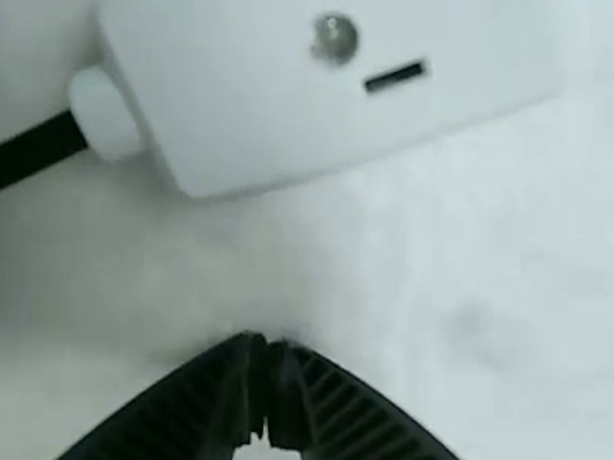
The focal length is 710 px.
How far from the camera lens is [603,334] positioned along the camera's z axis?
0.119 meters

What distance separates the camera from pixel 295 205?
0.362ft

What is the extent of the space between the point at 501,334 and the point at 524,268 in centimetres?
1.2

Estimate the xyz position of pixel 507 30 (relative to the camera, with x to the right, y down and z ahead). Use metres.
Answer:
(0.022, -0.022, 0.081)

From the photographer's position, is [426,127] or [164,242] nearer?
[426,127]

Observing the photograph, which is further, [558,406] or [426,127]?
[558,406]

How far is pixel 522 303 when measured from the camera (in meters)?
0.117

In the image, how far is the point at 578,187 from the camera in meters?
0.109

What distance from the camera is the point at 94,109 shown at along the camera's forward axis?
0.285 ft

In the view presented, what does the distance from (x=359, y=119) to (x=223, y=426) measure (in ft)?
0.165

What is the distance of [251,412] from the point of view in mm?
114

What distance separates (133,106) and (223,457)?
0.054 meters

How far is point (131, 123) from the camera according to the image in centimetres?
8.7

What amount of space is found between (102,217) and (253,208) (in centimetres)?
2.4

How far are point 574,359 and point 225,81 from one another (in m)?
0.077

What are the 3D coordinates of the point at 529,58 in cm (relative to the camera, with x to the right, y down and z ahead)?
(2.5, -1.9, 8.2)

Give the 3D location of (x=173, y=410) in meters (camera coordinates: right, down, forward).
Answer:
(-0.020, 0.027, 0.103)

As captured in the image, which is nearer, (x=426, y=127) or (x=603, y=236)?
(x=426, y=127)

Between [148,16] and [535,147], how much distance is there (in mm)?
59

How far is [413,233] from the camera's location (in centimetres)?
11.2

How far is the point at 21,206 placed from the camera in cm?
11.2
